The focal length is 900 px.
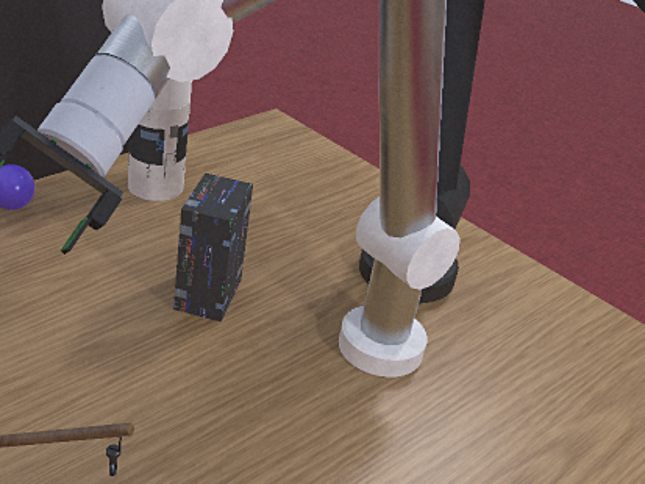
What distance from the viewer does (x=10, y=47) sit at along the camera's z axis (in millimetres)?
1568

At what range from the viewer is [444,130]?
1144 millimetres

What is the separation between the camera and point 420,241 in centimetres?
101.2

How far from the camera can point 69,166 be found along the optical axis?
73.1cm

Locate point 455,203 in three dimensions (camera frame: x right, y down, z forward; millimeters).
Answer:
(172, -50, 1199)

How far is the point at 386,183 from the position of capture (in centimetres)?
98.9

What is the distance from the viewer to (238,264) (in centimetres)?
118.3

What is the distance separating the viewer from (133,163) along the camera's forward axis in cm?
135.1

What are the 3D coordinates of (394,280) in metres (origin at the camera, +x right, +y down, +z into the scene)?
(0.083, 0.045, 1.066)

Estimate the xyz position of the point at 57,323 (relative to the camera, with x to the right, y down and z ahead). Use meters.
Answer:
(-0.330, 0.102, 1.106)

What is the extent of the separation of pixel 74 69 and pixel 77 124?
3.444ft

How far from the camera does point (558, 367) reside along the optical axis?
1.191m

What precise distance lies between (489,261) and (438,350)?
0.799 ft

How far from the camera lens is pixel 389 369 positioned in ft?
3.644
